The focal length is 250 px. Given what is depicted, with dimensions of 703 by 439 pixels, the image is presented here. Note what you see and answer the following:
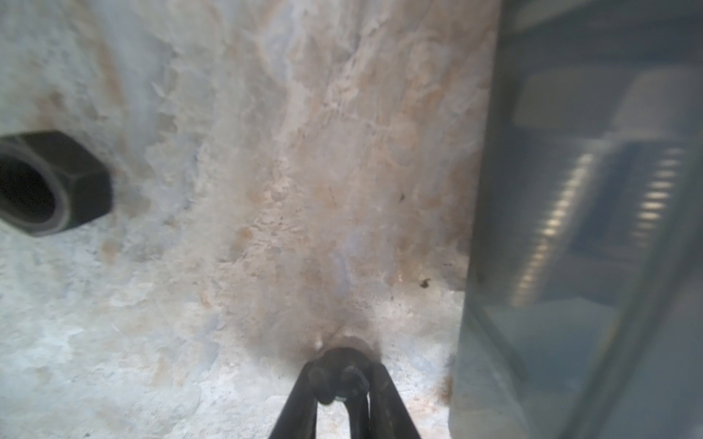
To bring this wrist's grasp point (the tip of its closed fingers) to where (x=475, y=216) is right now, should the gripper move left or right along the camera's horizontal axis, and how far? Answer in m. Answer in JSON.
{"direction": "right", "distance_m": 0.040}

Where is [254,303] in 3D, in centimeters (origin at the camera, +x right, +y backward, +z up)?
(-2.9, -8.2, -2.2)

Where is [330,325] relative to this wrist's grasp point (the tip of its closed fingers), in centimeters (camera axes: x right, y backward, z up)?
(-0.2, 0.8, 2.0)

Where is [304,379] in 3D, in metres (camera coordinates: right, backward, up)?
(-0.011, -0.080, -0.045)

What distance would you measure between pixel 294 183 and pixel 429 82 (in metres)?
0.04

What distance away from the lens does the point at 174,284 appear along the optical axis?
7.8 centimetres

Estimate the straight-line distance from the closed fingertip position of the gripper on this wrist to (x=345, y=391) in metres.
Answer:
0.008

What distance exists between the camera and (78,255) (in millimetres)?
74

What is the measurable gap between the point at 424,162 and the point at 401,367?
7.4 cm

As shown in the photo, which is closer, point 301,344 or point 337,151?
point 337,151

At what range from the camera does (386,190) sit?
0.07 meters

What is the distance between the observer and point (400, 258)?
3.01 inches

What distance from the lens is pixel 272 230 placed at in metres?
0.07

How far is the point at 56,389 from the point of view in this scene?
0.317 ft

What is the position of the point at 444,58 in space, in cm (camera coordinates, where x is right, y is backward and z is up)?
(2.4, -5.6, 3.7)

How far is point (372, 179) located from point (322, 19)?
0.04 meters

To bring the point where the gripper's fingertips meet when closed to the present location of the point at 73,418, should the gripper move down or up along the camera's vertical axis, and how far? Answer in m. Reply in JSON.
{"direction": "down", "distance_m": 0.023}

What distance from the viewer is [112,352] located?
89 mm

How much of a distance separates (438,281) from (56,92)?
110 millimetres

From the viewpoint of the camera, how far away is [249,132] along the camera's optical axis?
0.201ft

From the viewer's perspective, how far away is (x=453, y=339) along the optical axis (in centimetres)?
9.1

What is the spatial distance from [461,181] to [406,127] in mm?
21

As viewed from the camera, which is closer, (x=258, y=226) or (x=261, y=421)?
(x=258, y=226)

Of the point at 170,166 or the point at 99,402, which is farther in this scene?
the point at 99,402

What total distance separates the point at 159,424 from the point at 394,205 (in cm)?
13.2
